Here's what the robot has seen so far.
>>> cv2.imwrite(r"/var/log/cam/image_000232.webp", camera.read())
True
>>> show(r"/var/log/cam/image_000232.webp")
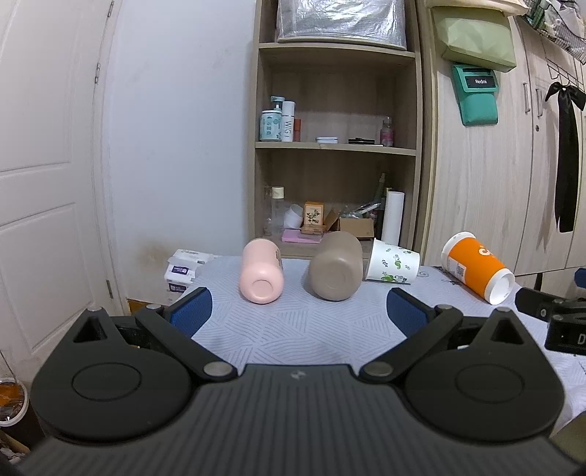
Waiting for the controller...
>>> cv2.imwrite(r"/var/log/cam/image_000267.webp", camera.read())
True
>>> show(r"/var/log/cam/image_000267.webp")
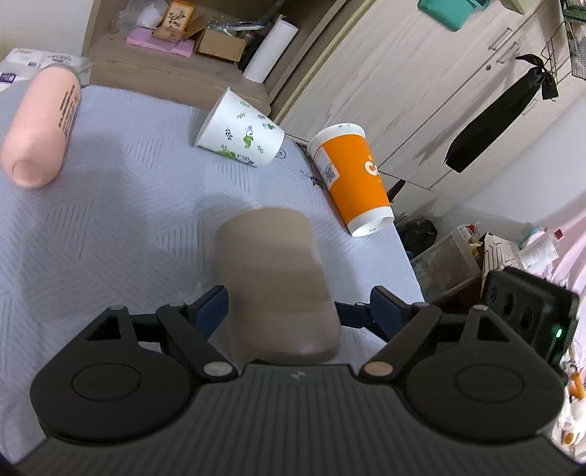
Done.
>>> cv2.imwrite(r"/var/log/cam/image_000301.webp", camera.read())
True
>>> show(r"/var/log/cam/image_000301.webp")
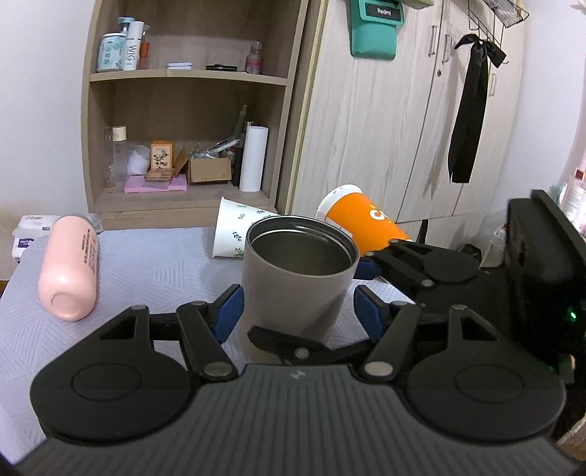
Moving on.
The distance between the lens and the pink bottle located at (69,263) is 0.17 m.
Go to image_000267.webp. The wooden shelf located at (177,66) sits 0.50 m from the camera.
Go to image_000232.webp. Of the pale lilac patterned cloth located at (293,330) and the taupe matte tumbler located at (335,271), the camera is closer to the pale lilac patterned cloth.
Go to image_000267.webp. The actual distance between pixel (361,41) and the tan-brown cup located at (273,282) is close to 0.55 m.
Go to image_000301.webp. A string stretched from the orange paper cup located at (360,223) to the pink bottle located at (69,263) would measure 0.33 m.
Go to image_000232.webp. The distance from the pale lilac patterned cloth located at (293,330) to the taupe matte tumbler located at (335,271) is 0.10 m.
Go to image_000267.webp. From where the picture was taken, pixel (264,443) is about 0.04 m away.
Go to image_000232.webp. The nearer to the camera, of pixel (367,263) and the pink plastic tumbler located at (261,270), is the pink plastic tumbler located at (261,270).
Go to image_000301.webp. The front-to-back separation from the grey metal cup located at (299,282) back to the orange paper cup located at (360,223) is 0.20 m.
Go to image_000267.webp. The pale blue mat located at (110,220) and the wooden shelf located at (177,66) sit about 0.49 m from each other.
